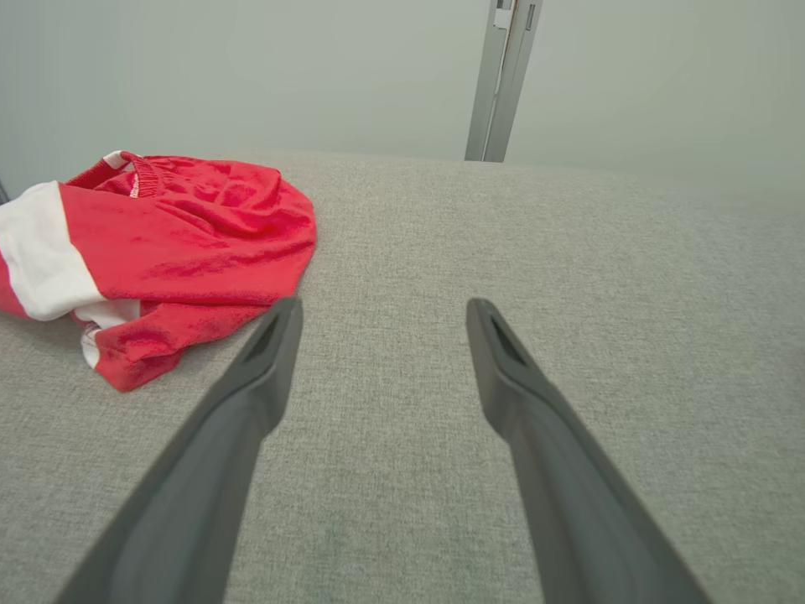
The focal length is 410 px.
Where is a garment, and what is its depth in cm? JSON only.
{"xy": [160, 246], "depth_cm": 23.1}
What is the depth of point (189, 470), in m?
0.06
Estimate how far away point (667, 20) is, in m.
0.59
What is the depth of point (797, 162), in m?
0.70
